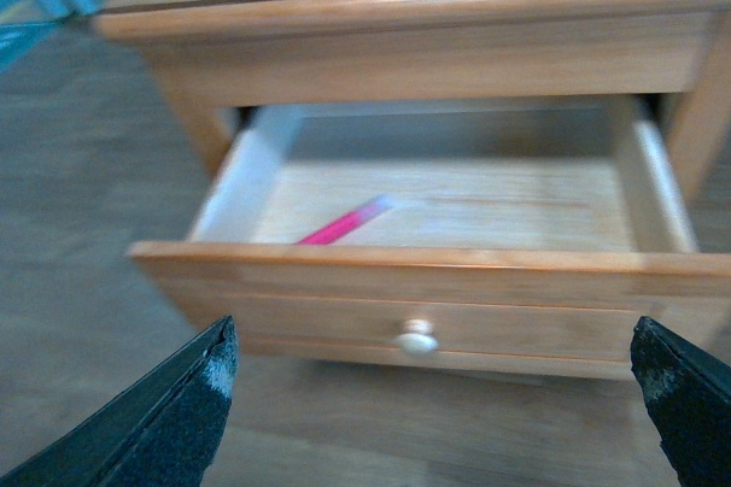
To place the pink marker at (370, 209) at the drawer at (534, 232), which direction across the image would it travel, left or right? right
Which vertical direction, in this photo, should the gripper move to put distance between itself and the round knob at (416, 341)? up
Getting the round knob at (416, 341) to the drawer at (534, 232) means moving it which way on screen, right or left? right
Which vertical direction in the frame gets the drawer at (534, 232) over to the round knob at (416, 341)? down
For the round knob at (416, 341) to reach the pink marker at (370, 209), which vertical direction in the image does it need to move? up
